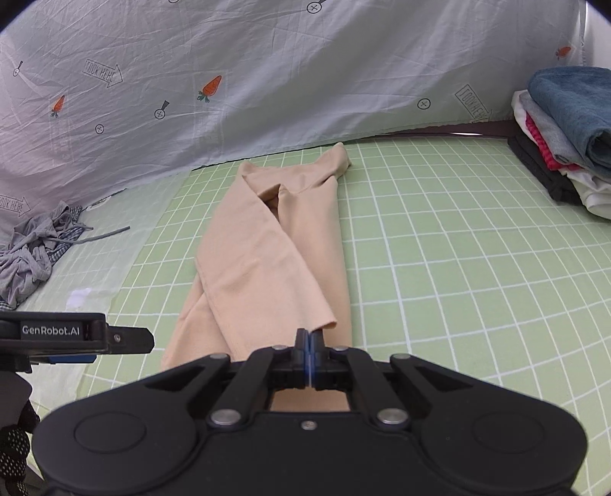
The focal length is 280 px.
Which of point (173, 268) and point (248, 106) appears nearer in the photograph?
point (173, 268)

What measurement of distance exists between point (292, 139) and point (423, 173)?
284 mm

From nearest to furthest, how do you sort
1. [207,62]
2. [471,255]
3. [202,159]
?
[471,255]
[207,62]
[202,159]

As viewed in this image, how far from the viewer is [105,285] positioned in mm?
357

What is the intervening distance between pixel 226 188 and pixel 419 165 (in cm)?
35.1

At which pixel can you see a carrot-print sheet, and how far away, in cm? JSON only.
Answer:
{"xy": [267, 76], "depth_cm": 46.9}

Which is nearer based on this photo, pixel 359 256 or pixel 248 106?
pixel 359 256

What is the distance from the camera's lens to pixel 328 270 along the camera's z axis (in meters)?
0.276

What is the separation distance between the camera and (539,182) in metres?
0.378

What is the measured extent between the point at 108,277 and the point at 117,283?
1.41 inches

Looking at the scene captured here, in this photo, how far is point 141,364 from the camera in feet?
0.833

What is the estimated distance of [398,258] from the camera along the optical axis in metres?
0.305

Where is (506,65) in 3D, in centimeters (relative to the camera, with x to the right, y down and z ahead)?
(39.4, -40.3, 36.4)

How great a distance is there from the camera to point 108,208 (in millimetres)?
566

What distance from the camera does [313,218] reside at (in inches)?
12.79

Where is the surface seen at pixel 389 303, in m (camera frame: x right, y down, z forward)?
(0.075, 0.038, 0.265)

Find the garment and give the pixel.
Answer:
(267, 260)

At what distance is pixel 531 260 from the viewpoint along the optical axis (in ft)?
0.874

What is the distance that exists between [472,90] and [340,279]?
486mm
